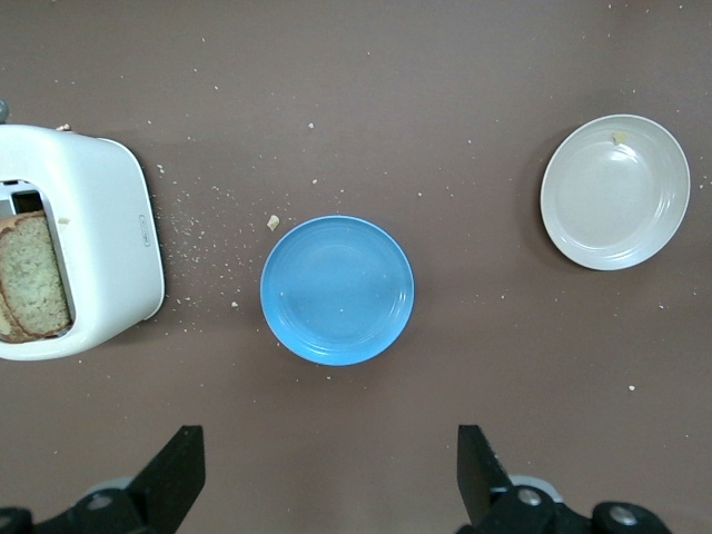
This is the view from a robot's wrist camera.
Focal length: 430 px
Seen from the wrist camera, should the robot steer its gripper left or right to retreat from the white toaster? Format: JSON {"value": "right"}
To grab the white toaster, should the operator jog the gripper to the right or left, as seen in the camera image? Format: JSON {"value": "left"}
